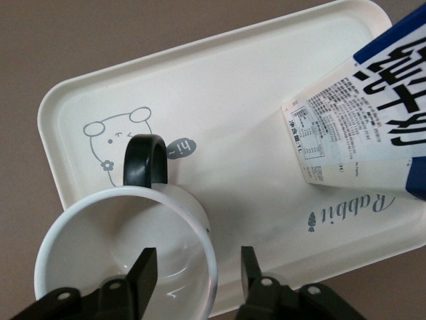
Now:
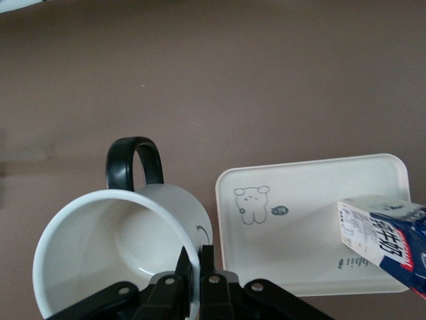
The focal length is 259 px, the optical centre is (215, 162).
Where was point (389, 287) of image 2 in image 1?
[400, 242]
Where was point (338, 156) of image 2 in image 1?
[266, 24]
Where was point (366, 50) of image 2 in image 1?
out of view
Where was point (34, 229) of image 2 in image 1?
out of view
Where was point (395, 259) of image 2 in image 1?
out of view
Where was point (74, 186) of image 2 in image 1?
out of view
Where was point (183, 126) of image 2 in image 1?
out of view
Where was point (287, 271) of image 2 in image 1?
[218, 260]
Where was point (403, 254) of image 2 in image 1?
out of view
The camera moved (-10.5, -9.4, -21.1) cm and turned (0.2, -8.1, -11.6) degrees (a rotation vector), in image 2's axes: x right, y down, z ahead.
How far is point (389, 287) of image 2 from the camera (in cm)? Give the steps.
In image 1: (400, 242)
Lens distortion: small
Corrected for the turn = (400, 242) rotated by (-0.2, 8.1, 11.6) degrees = (438, 296)
Disparity in x = 438 - 389 = 49 px
Pixels from centre = 438 - 215 = 223 px
Depth = (focal length * move right - pixels from centre * move ahead) / disparity = (259 * (-10.5) - 223 * (-21.1)) / 49 = (-2719.5 - (-4705.3)) / 49 = 1985.8 / 49 = 40.5 cm
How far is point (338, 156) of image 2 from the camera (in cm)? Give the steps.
In image 1: (266, 24)
Lens distortion: small
Corrected for the turn = (266, 24) rotated by (-0.2, 8.1, 11.6) degrees = (333, 36)
Disparity in y = 36 - 156 = -120 px
Pixels from centre = 36 - 162 = -126 px
Depth = (focal length * move down - pixels from centre * move ahead) / disparity = (259 * (-9.4) - (-126) * (-21.1)) / (-120) = (-2434.6 - 2658.6) / (-120) = -5093.2 / (-120) = 42.4 cm
